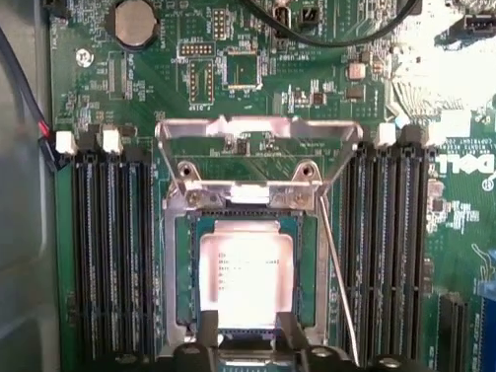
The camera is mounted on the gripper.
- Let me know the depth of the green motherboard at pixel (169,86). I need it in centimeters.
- 18.0 centimeters
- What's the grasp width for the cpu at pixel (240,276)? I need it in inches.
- 1.7 inches
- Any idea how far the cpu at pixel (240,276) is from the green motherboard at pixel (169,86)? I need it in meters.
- 0.094 meters
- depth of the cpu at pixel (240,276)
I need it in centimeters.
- 17.8 centimeters
